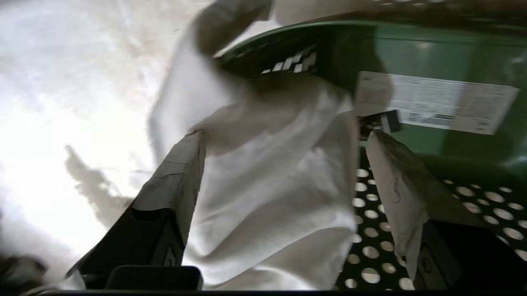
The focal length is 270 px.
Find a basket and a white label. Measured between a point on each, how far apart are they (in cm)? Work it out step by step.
Basket: pixel (448, 48), depth ≈ 34.4 cm
White label: pixel (432, 103), depth ≈ 38.6 cm
Difference in the image plane ≈ 6.3 cm
Depth difference = 38.6 − 34.4 = 4.2 cm
Distance = √(difference in the image plane² + depth difference²) = √(6.3² + 4.2²) = 7.6 cm
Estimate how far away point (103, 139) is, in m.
0.64
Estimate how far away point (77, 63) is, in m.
0.53
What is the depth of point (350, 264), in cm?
33.3
